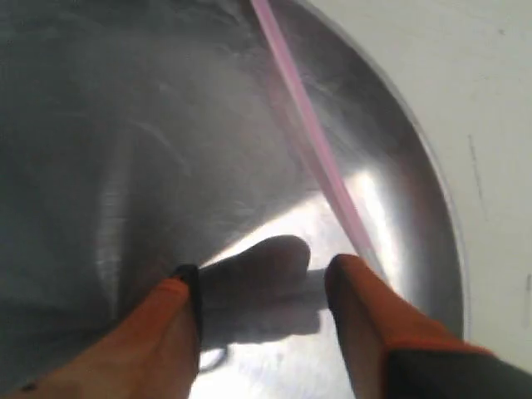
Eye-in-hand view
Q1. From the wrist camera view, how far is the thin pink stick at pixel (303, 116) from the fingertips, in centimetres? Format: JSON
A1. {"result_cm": 7.1}

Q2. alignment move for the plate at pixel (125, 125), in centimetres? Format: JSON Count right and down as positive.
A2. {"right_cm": -4.8, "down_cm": -4.0}

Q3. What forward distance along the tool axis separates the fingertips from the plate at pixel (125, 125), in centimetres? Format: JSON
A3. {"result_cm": 4.2}

